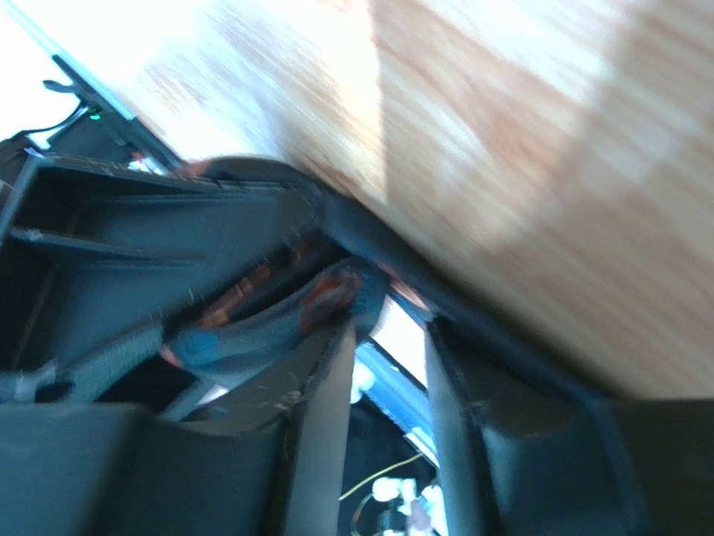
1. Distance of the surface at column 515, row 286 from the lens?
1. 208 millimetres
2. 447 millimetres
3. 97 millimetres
3
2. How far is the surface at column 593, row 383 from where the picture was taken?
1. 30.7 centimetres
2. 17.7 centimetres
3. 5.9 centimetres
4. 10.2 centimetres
4
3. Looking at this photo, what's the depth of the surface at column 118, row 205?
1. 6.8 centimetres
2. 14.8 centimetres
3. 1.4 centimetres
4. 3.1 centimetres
2
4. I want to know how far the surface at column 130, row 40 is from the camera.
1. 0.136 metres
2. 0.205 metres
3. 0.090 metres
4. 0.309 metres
2
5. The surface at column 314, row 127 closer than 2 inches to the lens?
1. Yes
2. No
2
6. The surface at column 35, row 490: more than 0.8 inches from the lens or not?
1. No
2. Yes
2
